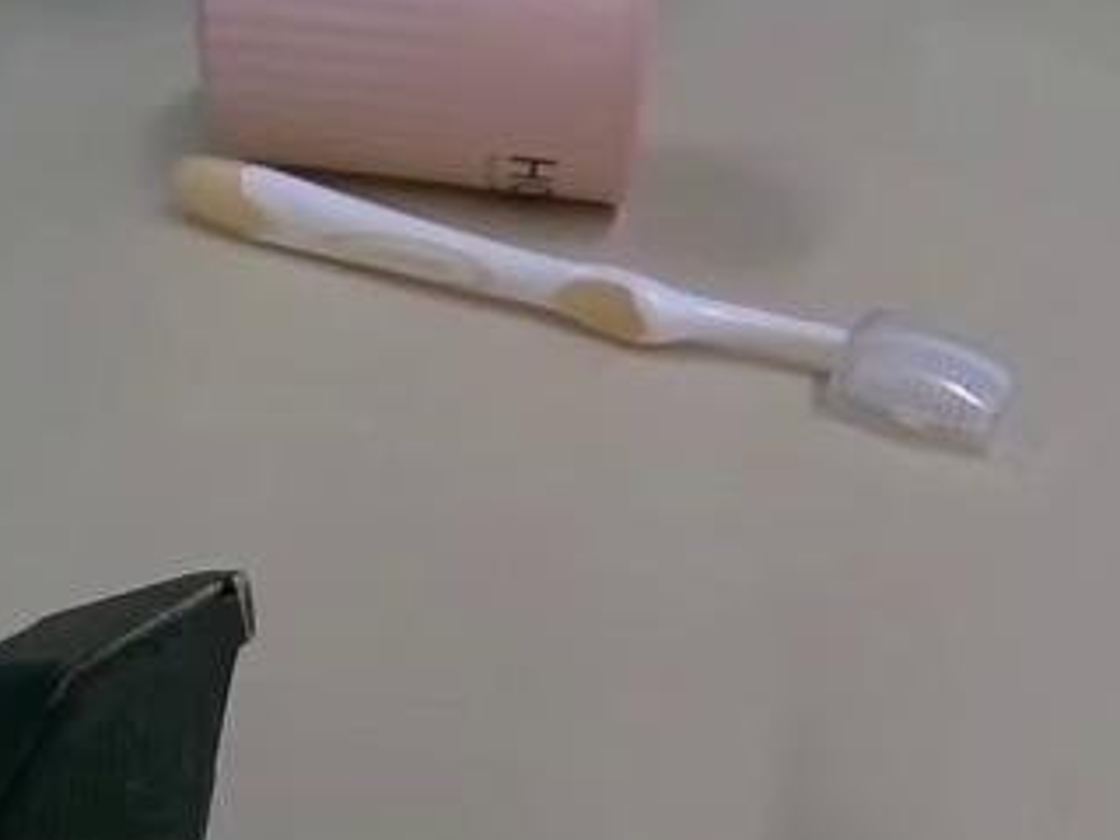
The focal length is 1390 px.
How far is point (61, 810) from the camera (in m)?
0.069
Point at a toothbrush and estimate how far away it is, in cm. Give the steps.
Pixel: (890, 372)
Edges: (183, 161), (1002, 405)
Span in pixels = √((1002 − 183)² + (405 − 161)²) = 855 px
True span ≈ 18.1 cm
Depth = focal length × true span ÷ span in pixels = 1390 × 18.1 ÷ 855 = 29.4 cm
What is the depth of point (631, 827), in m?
0.182
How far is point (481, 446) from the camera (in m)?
0.251
